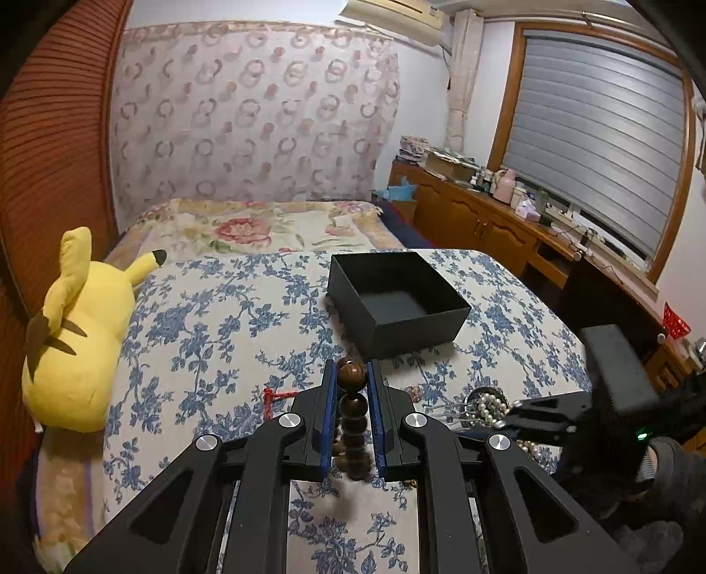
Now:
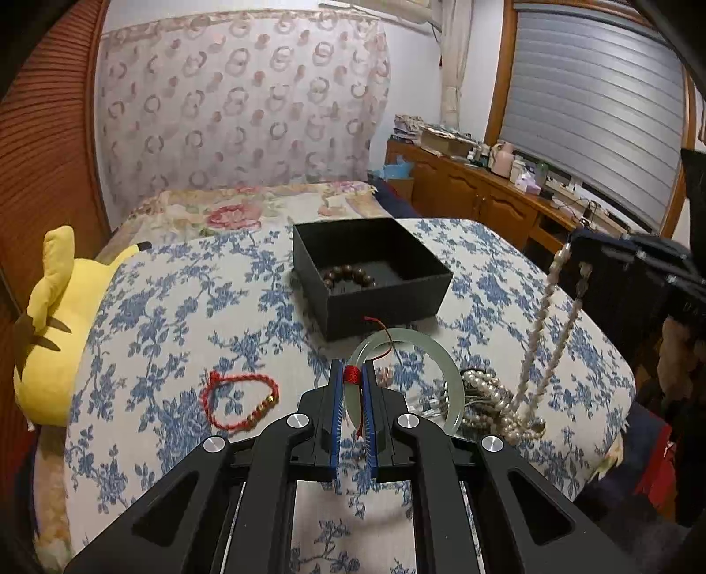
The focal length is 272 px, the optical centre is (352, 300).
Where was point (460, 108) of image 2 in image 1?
[465, 132]
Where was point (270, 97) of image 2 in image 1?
[281, 111]
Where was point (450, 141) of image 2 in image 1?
[454, 166]
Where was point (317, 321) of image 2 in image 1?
[356, 345]
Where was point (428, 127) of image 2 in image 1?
[434, 150]
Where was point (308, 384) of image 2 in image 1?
hidden
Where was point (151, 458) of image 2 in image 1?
hidden
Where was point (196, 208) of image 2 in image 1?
[205, 218]
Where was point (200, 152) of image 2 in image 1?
[208, 161]
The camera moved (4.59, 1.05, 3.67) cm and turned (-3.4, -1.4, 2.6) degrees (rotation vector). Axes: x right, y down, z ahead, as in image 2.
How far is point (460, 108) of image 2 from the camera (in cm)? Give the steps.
Same point in image 1: (465, 132)
Lens distortion: too large to triangulate
Depth by eye ≈ 172.8 cm
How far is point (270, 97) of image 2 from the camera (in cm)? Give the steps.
Same point in image 1: (281, 111)
Lens distortion: too large to triangulate
Depth by eye ≈ 152.2 cm
